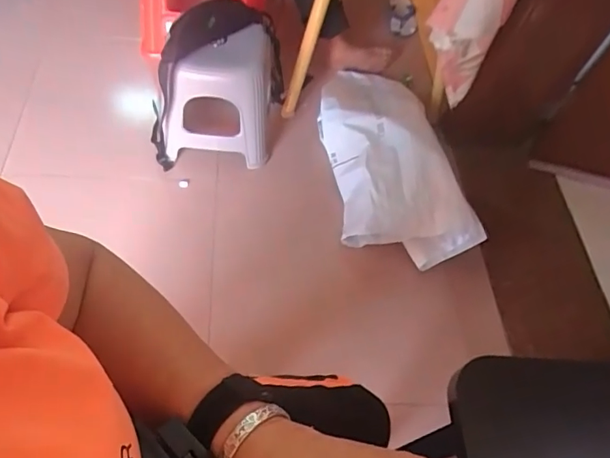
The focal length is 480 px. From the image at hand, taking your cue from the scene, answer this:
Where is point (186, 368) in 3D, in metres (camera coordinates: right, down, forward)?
(-0.075, 0.087, 0.290)

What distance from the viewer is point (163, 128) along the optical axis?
4.111ft

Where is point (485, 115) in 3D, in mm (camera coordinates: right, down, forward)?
(488, -313, 1429)

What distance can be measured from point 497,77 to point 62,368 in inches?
53.13

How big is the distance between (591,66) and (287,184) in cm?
80.7

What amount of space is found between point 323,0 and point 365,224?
1.867ft

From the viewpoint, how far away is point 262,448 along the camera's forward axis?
0.825 ft

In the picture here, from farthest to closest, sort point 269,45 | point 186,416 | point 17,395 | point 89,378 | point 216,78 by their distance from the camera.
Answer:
1. point 269,45
2. point 216,78
3. point 186,416
4. point 89,378
5. point 17,395

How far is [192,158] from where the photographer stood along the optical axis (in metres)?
1.321

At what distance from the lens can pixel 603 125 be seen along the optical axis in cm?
141.0

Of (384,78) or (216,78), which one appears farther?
(384,78)

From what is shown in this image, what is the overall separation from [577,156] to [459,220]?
0.521m

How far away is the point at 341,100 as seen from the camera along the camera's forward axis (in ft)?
4.857

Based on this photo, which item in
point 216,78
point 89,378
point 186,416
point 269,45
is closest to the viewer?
point 89,378

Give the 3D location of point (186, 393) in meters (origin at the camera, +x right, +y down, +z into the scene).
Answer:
(-0.071, 0.098, 0.275)

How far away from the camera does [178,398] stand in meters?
0.274

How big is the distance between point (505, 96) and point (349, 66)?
0.500m

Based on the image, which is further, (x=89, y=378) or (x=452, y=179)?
(x=452, y=179)

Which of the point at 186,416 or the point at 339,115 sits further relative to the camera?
the point at 339,115

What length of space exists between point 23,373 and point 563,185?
1565 millimetres

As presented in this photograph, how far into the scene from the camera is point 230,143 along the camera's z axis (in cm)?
129.8

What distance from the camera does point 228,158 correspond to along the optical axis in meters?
1.335

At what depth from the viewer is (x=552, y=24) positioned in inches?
47.38
